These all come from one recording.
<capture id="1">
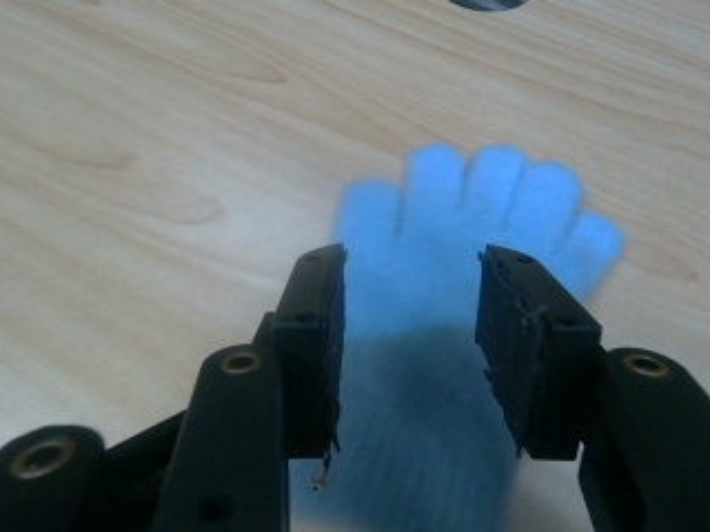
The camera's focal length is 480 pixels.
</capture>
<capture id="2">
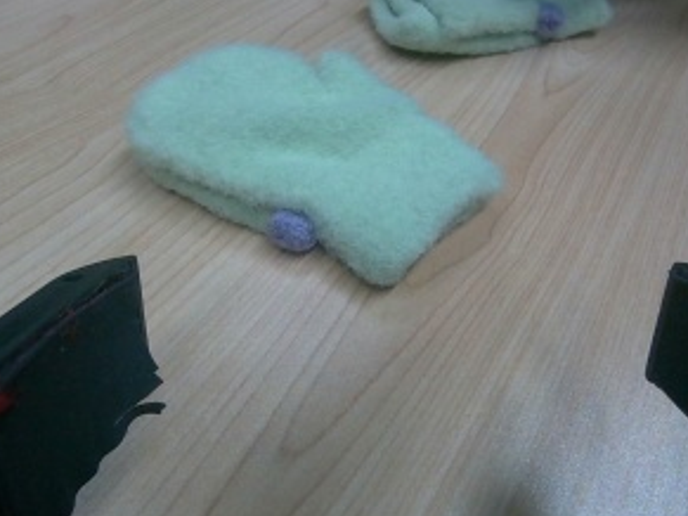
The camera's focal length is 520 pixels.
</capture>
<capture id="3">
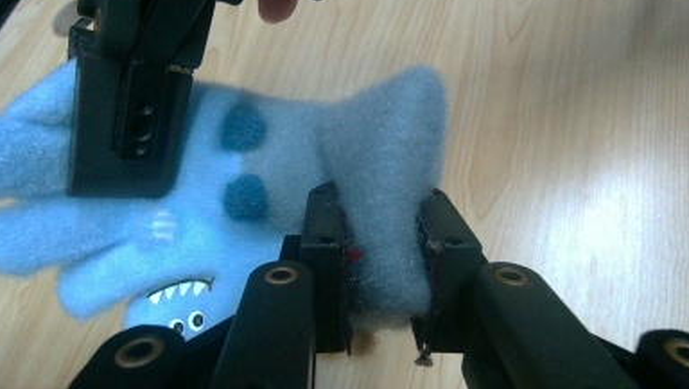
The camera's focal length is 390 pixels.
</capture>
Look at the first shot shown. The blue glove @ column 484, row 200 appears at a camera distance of 155 mm.
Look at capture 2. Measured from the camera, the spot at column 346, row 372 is 130 mm away.
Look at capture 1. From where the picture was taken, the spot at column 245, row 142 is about 178 mm away.
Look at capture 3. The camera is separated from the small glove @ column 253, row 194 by 104 mm.
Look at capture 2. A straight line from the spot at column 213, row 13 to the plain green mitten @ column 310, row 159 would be 155 mm long.
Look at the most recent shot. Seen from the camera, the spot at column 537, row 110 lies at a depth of 241 mm.
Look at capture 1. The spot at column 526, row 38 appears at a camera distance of 201 mm.
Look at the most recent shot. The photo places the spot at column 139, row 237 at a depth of 101 mm.
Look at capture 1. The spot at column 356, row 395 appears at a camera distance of 125 mm.
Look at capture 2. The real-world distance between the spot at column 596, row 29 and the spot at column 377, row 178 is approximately 196 mm.
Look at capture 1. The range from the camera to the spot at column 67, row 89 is 191 mm.
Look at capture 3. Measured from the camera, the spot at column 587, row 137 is 228 mm away.
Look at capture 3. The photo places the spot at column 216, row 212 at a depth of 103 mm.
